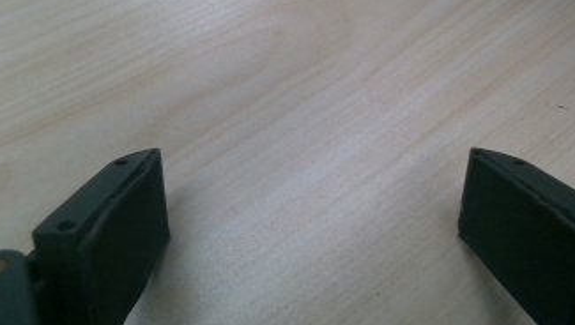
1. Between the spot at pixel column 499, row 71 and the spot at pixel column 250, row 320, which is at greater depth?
The spot at pixel column 499, row 71.
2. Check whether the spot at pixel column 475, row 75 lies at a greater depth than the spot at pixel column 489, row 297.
Yep.
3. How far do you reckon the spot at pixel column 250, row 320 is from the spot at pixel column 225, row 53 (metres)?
Around 0.086m.
